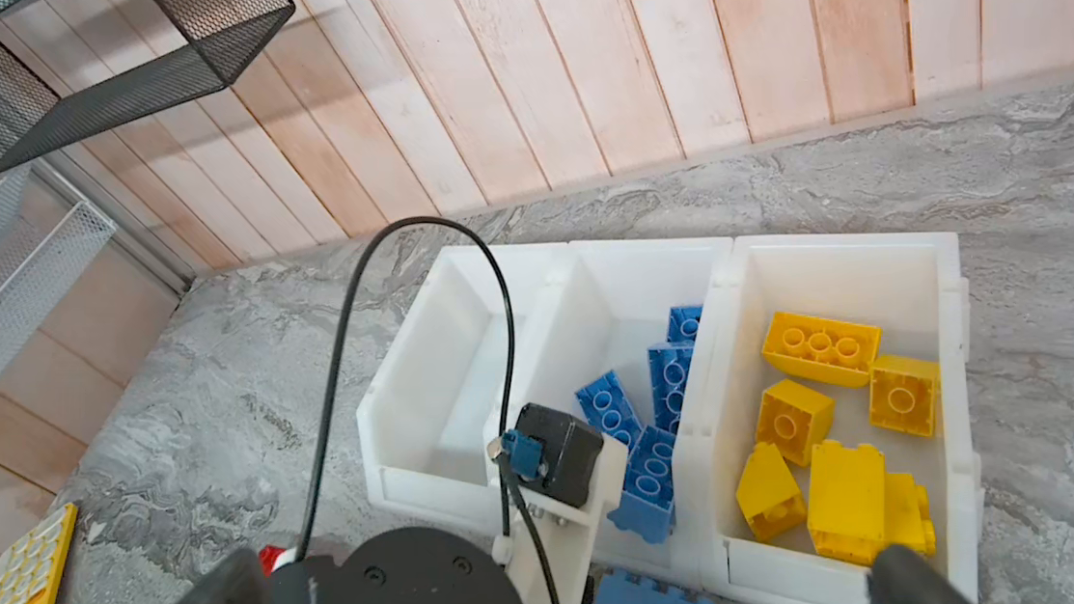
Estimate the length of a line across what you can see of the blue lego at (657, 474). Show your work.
True size ~ 5.6 cm
Endpoints: (636, 534), (671, 435)
Size in the image = sqrt((671 - 636)**2 + (534 - 435)**2) = 105 px
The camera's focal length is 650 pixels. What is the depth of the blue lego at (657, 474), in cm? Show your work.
Depth = focal length * true size / size in the image = 650 * 5.6 / 105 = 34.7 cm
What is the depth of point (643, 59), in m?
0.57
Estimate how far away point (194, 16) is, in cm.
60.8
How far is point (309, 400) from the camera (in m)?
0.60
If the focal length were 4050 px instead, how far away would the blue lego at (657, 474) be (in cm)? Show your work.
Depth = focal length * true size / size in the image = 4050 * 5.6 / 105 = 216.0 cm
